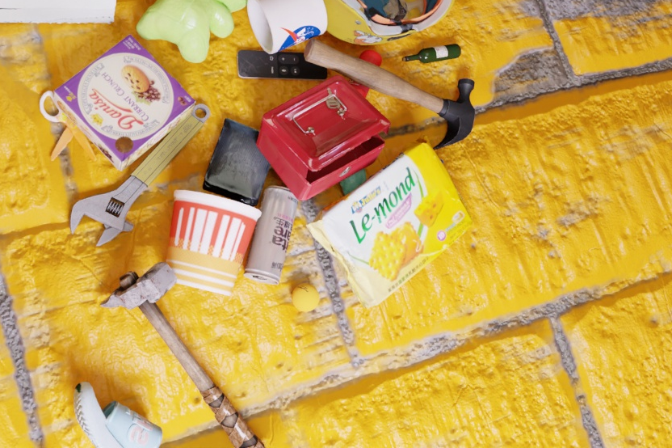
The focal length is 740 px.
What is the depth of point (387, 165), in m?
1.16
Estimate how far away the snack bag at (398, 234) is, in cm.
110.2
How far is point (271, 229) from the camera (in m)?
1.05
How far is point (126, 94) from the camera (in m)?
1.05
